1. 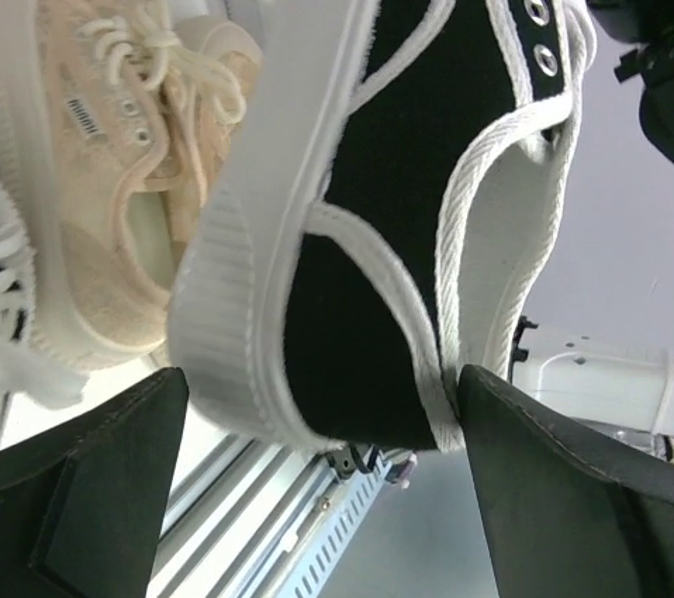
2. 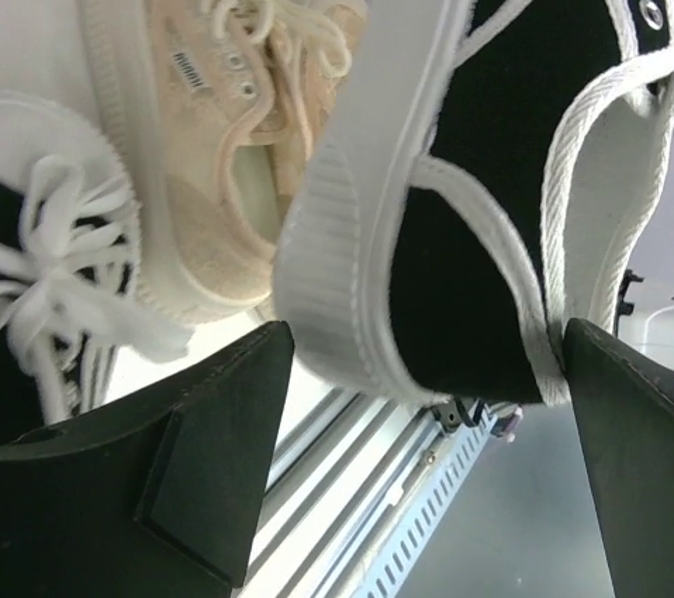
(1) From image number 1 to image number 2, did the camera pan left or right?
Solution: left
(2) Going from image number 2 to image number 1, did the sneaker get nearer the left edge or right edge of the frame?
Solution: left edge
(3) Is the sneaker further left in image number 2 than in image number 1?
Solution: no
